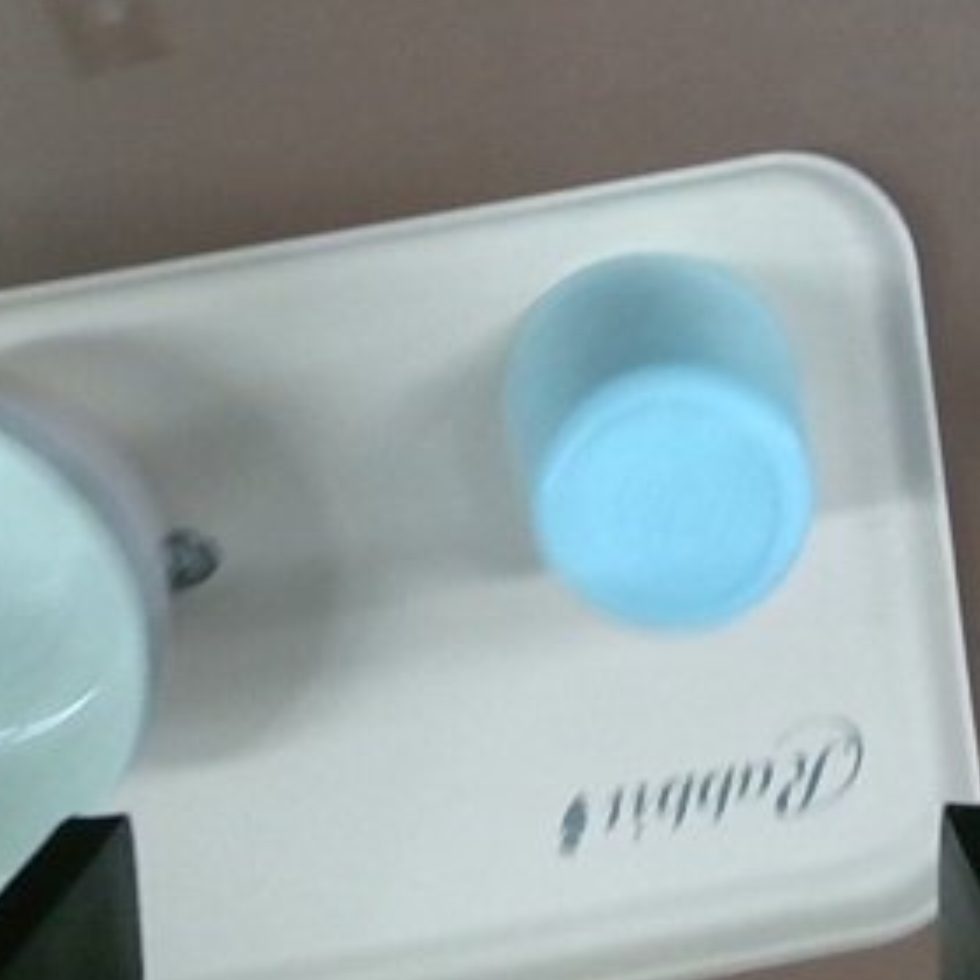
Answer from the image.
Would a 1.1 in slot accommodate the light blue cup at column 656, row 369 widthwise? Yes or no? No
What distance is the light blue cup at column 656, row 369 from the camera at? 10.5 in
